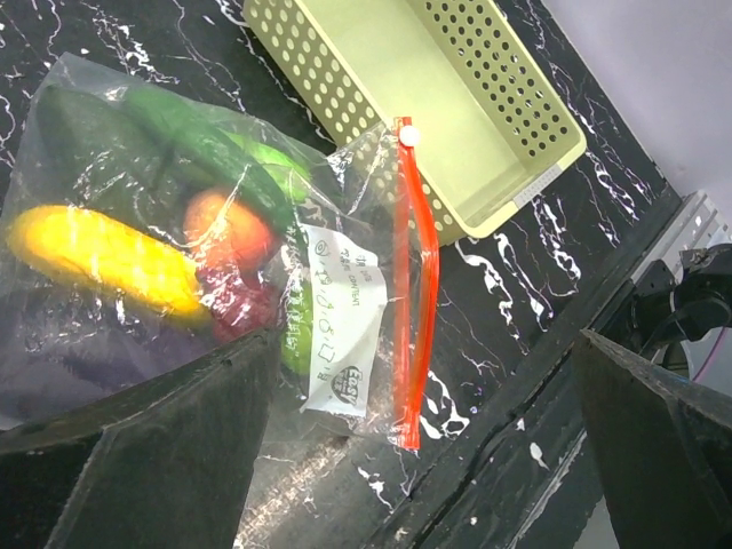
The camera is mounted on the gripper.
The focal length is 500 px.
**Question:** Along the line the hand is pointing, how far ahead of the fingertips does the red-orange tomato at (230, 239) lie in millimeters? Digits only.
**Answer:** 134

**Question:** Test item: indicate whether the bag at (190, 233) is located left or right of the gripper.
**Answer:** left

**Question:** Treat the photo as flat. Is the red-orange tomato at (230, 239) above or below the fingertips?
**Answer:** above

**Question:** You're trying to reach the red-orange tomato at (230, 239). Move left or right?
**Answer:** left

